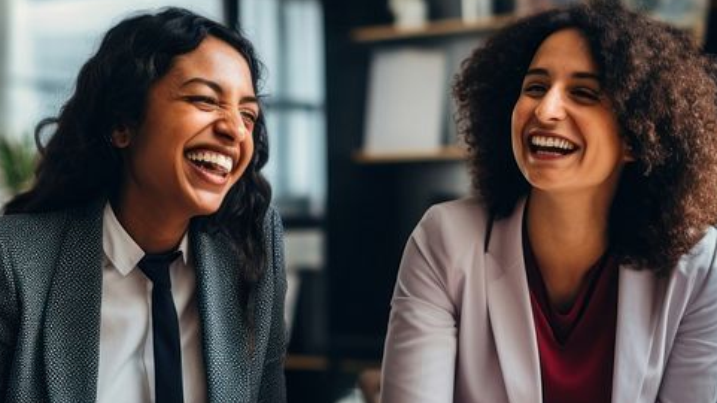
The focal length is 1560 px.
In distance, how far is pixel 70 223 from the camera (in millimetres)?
2143

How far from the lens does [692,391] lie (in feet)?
7.25

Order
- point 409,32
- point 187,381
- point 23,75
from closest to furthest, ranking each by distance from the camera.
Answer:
point 187,381
point 23,75
point 409,32

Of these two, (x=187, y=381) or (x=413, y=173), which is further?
(x=413, y=173)

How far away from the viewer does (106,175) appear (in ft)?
7.33

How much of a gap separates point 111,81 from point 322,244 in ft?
13.3

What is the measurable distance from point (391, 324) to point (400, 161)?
389 cm

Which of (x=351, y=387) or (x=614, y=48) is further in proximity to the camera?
(x=351, y=387)

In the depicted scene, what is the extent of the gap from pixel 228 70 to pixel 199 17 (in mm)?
116

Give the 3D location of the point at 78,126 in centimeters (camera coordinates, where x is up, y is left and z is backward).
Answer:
(11, 40, -224)

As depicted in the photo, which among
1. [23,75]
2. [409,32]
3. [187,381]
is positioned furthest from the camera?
[409,32]

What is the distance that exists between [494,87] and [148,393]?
78 centimetres

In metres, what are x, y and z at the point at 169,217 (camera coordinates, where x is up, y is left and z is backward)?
(-0.02, 0.26, -2.18)

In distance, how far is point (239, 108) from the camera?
7.21 feet

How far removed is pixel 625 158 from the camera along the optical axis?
7.80 feet

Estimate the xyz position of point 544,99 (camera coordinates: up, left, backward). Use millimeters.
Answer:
(152, -278, -2318)

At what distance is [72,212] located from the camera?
217cm

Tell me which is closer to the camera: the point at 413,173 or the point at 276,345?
the point at 276,345

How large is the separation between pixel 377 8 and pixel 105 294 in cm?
411

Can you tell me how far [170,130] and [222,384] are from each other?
359 mm

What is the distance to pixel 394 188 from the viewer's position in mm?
6175

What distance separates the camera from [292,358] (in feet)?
20.6

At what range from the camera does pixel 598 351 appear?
223cm
